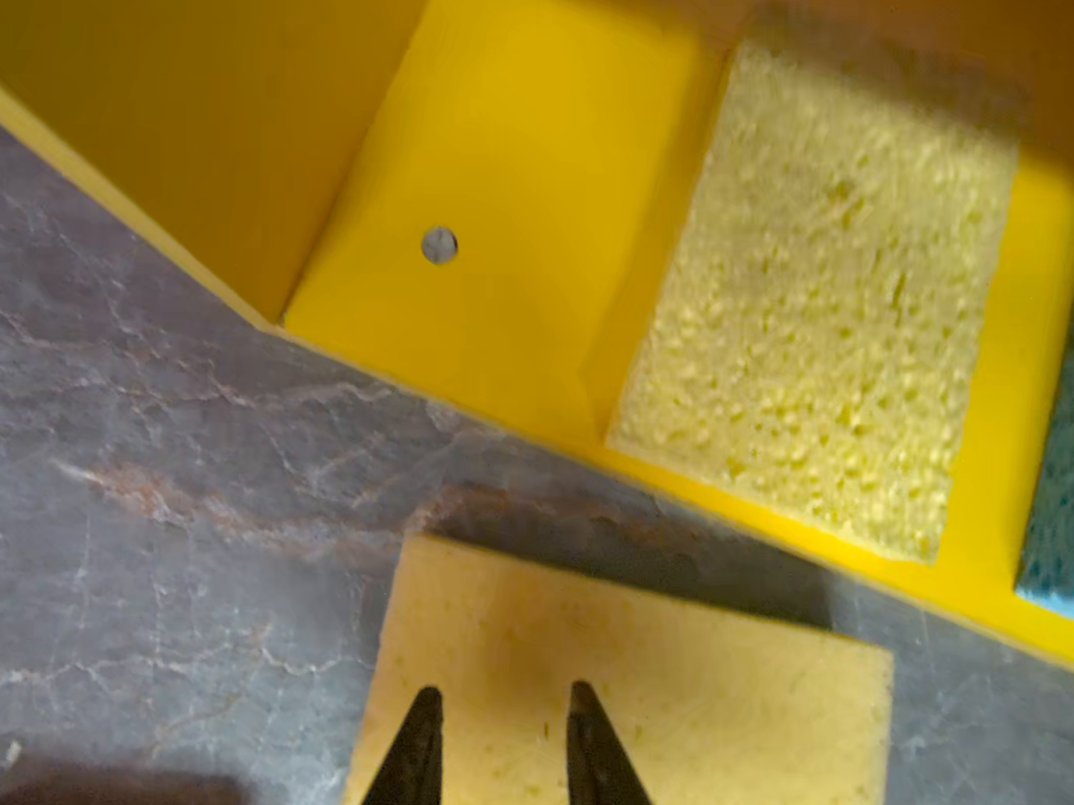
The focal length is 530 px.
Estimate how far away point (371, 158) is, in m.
0.14
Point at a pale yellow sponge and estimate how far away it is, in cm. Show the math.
Pixel: (809, 350)
Opposite edges: (767, 507), (918, 55)
Apparent span = √((918 − 767)² + (507 − 55)²) = 477 px
Real span ≈ 12.0 cm
Distance from the camera = focal length × real span ÷ apparent span = 530 × 12.0 ÷ 477 = 13.3 cm
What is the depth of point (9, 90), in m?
0.06
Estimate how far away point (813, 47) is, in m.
0.14
